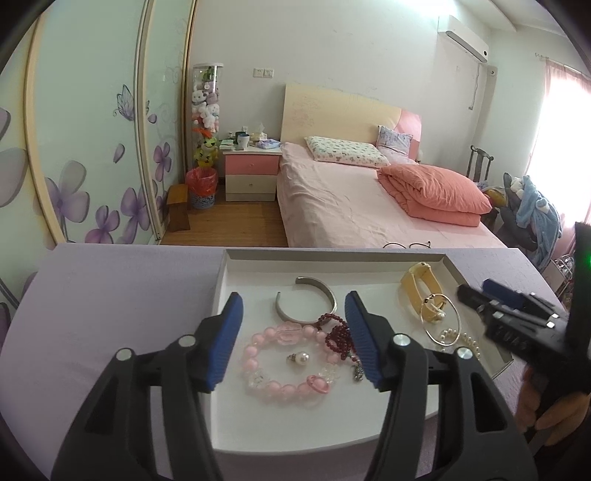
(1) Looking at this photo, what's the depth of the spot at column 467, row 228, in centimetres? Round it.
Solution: 116cm
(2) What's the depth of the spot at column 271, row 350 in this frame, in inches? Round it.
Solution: 8in
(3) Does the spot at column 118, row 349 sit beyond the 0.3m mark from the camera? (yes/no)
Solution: no
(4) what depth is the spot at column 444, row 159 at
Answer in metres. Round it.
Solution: 2.33m
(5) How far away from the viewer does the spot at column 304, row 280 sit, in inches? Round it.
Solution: 10in
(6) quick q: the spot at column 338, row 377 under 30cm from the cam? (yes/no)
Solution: yes
